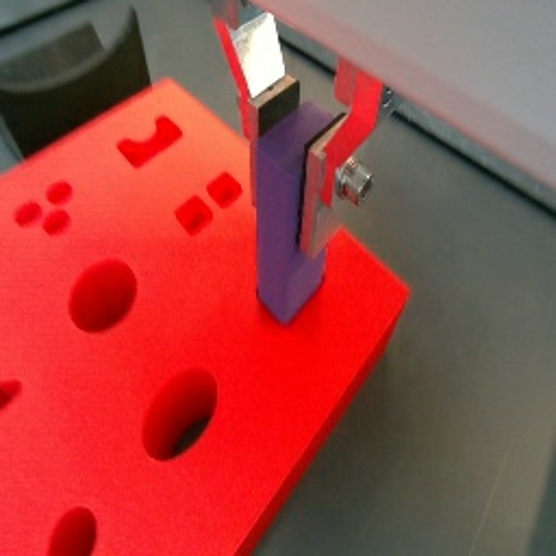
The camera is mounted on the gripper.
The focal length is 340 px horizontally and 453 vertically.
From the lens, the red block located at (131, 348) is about 7 inches away.
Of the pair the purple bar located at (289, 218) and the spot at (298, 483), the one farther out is the spot at (298, 483).
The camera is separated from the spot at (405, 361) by 9 inches.
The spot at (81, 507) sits 5 inches from the camera.
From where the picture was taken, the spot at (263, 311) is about 7 inches away.
